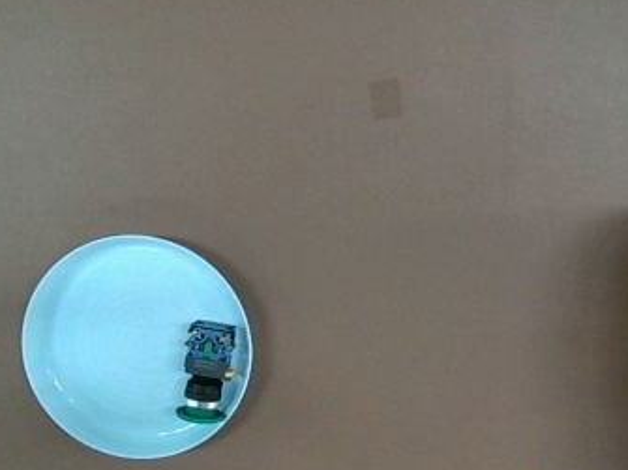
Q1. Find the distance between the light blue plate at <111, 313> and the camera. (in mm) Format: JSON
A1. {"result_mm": 596}

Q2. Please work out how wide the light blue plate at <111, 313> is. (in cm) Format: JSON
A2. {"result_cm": 18}

